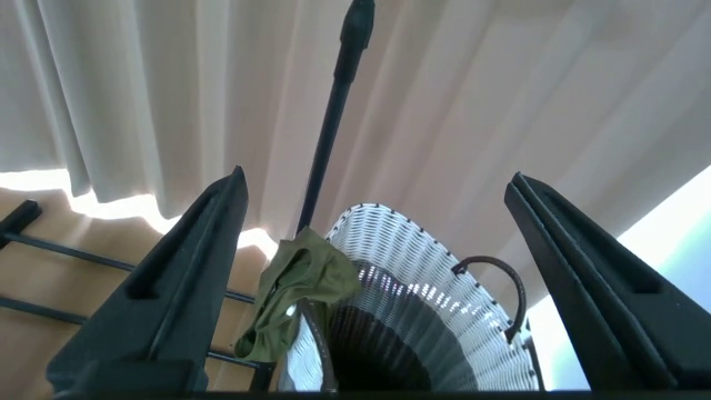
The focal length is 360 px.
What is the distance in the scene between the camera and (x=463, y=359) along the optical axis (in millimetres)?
656

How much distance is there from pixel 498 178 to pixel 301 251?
572mm

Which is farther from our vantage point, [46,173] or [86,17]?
[46,173]

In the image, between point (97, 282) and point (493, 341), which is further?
point (97, 282)

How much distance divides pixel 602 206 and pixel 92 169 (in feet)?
4.17

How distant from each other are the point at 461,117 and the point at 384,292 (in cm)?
43.0

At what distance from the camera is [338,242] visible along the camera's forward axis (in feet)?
2.35

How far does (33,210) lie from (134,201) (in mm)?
232

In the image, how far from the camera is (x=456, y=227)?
37.98 inches

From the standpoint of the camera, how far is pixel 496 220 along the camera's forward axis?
92.7 cm

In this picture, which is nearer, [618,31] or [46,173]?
[618,31]

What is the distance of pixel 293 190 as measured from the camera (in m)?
1.01

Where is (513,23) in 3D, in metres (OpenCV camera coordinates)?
(0.302, -0.334, 0.681)

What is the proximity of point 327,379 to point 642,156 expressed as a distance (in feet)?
2.50

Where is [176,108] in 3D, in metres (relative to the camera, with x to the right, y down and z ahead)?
(-0.420, -0.218, 0.853)

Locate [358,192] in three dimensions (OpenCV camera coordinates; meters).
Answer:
(0.012, -0.021, 0.983)

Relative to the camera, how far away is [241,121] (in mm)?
868

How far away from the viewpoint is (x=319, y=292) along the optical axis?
47.5 cm

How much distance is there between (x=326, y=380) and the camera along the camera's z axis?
0.42 m

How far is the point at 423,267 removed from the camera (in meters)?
0.71

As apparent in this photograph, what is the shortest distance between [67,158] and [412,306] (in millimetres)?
944
